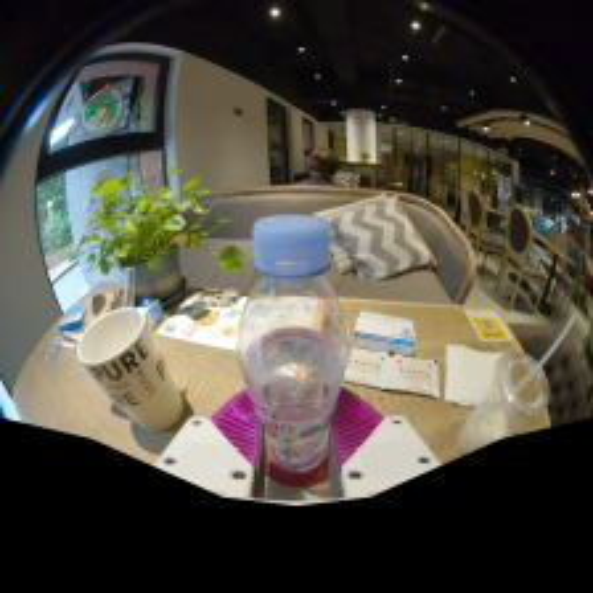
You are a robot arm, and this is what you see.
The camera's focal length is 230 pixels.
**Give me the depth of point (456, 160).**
The camera is separated from point (456, 160) by 3.982 metres.

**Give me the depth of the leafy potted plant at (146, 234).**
The camera is separated from the leafy potted plant at (146, 234) by 0.342 metres.

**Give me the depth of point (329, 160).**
The camera is separated from point (329, 160) by 1.351 metres.

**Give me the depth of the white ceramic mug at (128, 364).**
The camera is separated from the white ceramic mug at (128, 364) by 0.152 metres.

